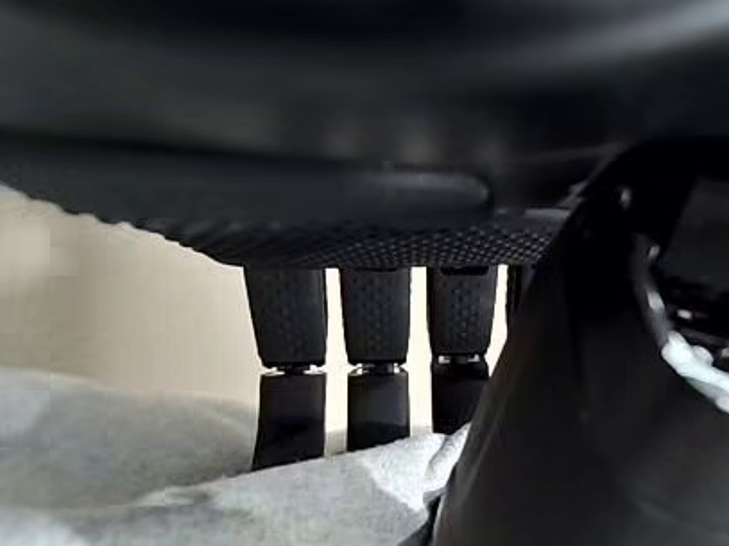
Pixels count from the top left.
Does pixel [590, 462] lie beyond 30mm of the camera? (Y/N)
Y

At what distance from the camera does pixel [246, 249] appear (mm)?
85mm

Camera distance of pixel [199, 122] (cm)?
5.9cm

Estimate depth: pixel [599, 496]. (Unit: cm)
5.6cm

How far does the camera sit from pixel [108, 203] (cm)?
7.1cm

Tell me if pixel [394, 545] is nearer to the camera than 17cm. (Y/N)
Y

